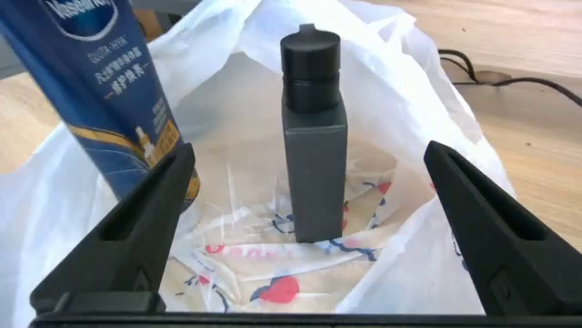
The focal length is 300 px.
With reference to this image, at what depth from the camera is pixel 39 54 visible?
0.119 metres

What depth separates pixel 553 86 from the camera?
0.305 m

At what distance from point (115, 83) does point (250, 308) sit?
0.149 metres

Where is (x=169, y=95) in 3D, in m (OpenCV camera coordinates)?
(-0.088, -0.051, 0.219)

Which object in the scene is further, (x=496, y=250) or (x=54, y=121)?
(x=54, y=121)

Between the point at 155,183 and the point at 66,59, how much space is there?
81 mm

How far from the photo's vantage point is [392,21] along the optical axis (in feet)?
0.697

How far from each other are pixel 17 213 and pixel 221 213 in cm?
12.1

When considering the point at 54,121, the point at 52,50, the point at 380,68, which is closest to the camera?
the point at 52,50

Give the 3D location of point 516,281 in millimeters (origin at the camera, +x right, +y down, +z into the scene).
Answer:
(55, 28, 72)

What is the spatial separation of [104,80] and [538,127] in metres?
0.366

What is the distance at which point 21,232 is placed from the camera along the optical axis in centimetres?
16.6

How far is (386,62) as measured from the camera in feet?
0.562

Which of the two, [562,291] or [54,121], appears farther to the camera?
[54,121]

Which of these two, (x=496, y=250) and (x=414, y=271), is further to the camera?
(x=414, y=271)

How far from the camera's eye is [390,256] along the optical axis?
15.4 centimetres

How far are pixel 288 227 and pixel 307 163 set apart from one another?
82mm

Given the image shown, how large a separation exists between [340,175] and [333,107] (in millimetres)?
37

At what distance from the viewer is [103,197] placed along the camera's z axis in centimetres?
21.0

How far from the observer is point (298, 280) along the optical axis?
0.190m

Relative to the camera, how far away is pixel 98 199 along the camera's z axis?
208mm

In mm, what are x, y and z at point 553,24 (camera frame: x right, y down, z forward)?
(305, -163, 343)

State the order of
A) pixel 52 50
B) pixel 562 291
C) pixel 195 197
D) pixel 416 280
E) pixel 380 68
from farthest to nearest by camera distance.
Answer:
pixel 195 197 → pixel 380 68 → pixel 416 280 → pixel 52 50 → pixel 562 291
